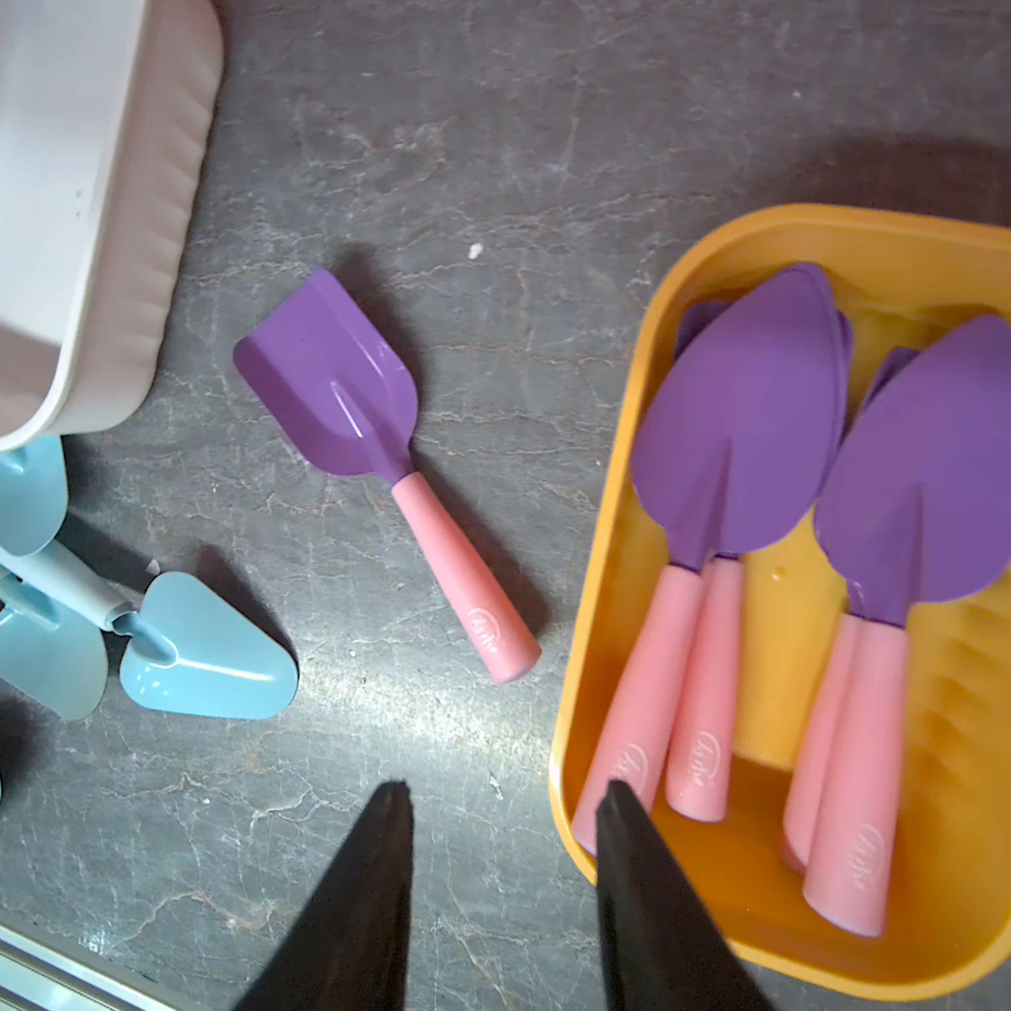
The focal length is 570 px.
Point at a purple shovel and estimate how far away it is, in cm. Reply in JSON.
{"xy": [318, 366], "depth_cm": 28.6}
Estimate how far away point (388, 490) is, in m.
0.293
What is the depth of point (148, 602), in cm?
29.6
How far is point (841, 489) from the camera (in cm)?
22.5
